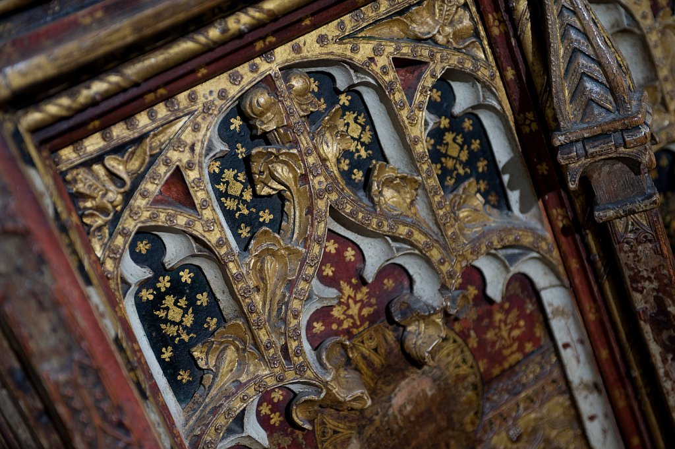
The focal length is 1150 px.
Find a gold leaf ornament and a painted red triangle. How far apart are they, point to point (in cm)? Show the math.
Gold leaf ornament: pixel (105, 184), depth ≈ 92.8 cm
Painted red triangle: pixel (175, 194), depth ≈ 96.8 cm
Difference across the image ≈ 5.1 cm
Depth difference = 96.8 - 92.8 = 4.0 cm
Distance = sqrt(difference across the image^2 + depth difference^2) = sqrt(5.1^2 + 4.0^2) = 6.5 cm
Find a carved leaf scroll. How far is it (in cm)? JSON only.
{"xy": [271, 271], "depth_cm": 101.7}
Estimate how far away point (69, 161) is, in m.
0.907
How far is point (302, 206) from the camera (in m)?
1.026
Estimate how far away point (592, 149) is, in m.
1.055
